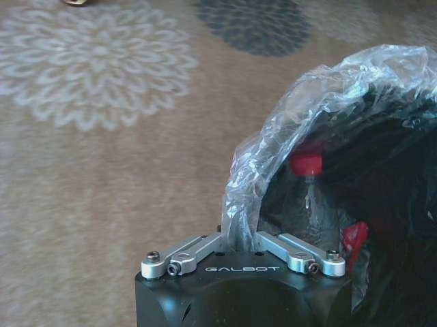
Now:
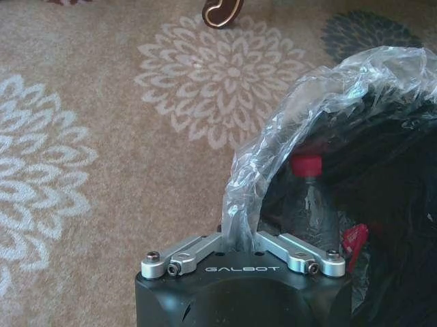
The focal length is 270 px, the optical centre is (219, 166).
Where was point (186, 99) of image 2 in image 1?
[48, 86]
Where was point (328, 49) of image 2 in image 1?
[200, 15]
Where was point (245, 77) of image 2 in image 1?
[113, 54]
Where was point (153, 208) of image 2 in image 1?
[22, 201]
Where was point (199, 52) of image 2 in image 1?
[59, 34]
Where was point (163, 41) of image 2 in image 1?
[15, 26]
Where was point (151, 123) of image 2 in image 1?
[9, 116]
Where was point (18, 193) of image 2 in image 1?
out of view
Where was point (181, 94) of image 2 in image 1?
[42, 81]
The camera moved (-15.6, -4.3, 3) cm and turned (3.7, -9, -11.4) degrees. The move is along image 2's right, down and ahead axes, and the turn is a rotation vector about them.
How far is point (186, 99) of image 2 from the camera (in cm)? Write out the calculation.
Same point in image 1: (48, 86)
Lens distortion: small
Corrected for the turn = (48, 86) rotated by (-3.7, 9, 11.4) degrees = (120, 85)
Disparity in x = 120 - 186 = -66 px
Pixels from centre = 120 - 219 = -99 px
Depth = (focal length * move right - pixels from centre * move ahead) / disparity = (270 * (-15.6) - (-99) * 3) / (-66) = (-4212 - (-297)) / (-66) = -3915 / (-66) = 59.3 cm
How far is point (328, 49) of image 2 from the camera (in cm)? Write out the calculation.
Same point in image 1: (200, 15)
Lens distortion: small
Corrected for the turn = (200, 15) rotated by (-3.7, 9, 11.4) degrees = (270, 39)
Disparity in x = 270 - 328 = -58 px
Pixels from centre = 270 - 219 = 51 px
Depth = (focal length * move right - pixels from centre * move ahead) / disparity = (270 * (-15.6) - 51 * 3) / (-58) = (-4212 - 153) / (-58) = -4365 / (-58) = 75.3 cm
